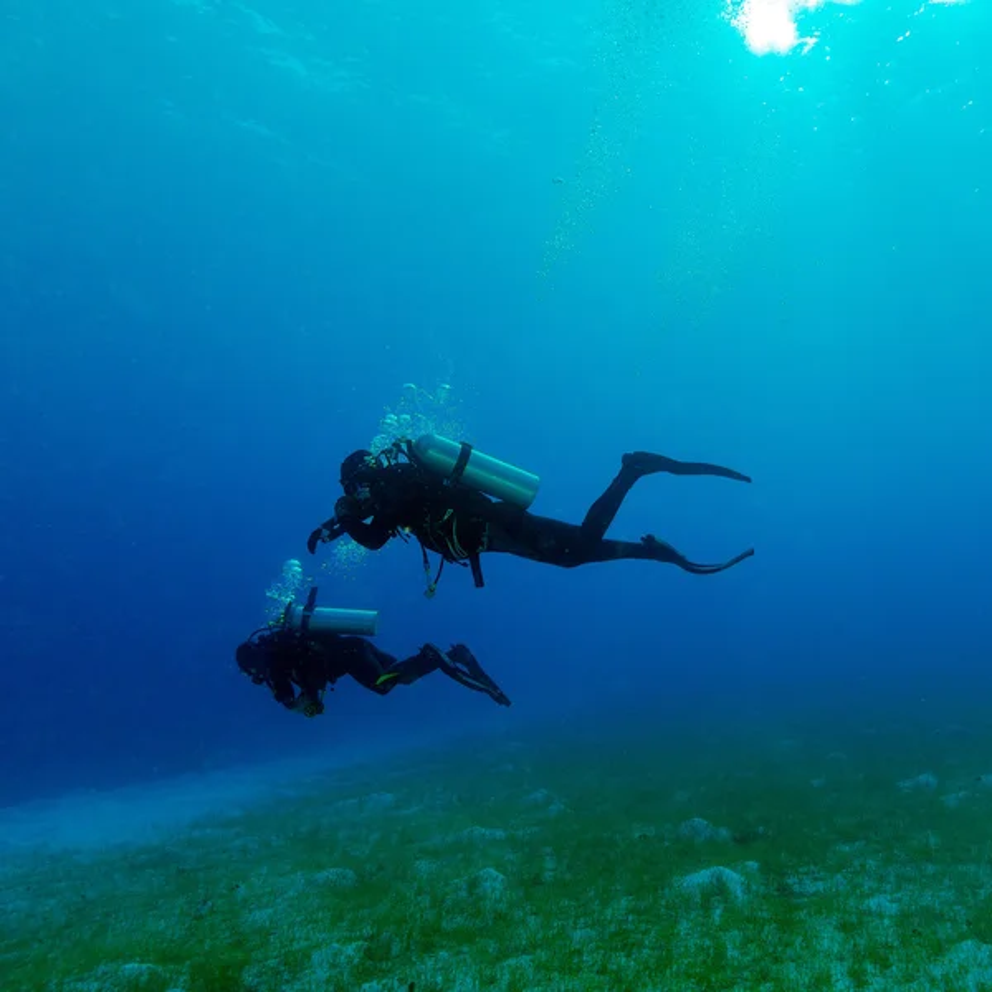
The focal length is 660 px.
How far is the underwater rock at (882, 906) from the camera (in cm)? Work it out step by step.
Edges: (866, 901), (899, 909)
Actual size ≈ 29.5 cm
Size in pixels = √((899 − 866)² + (909 − 901)²) = 34 px
Distance = focal length × actual size ÷ size in pixels = 660 × 29.5 ÷ 34 = 572.6 cm
